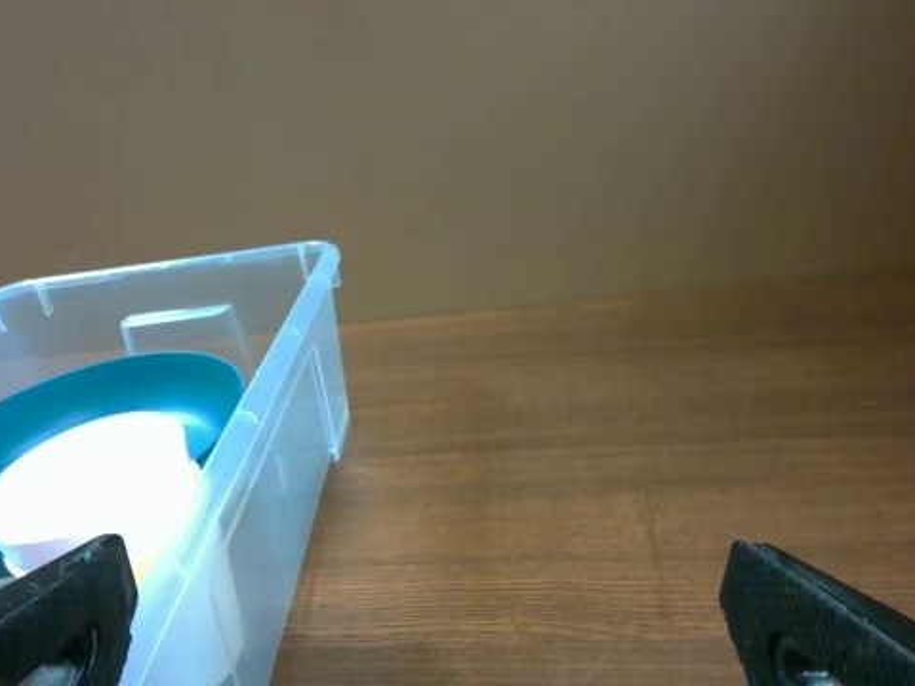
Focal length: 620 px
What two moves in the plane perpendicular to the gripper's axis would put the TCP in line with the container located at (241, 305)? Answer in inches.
left 6.2 in, down 4.0 in
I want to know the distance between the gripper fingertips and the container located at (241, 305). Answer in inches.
roughly 16.2 in
